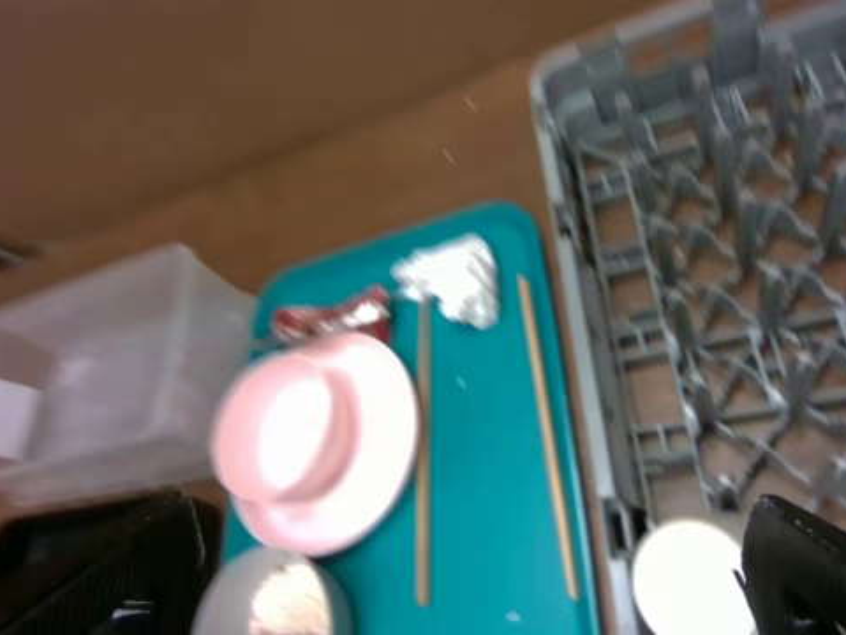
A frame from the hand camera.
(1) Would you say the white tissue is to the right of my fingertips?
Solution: no
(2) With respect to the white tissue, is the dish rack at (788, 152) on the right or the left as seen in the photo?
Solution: right
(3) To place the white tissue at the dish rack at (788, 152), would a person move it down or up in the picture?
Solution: up
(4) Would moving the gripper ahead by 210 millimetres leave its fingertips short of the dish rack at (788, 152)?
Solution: yes
